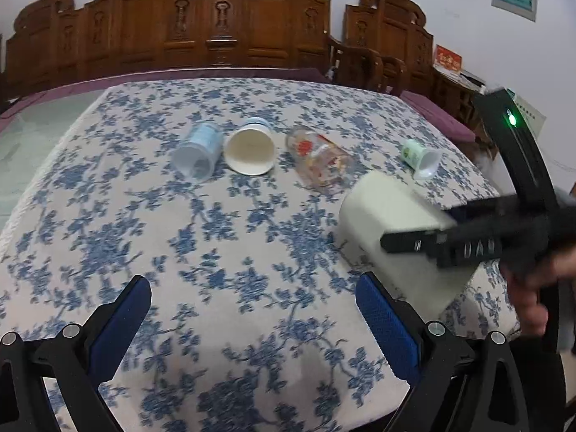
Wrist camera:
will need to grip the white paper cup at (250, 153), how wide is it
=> roughly 6.8 centimetres
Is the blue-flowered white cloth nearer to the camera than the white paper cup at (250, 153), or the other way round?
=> the blue-flowered white cloth
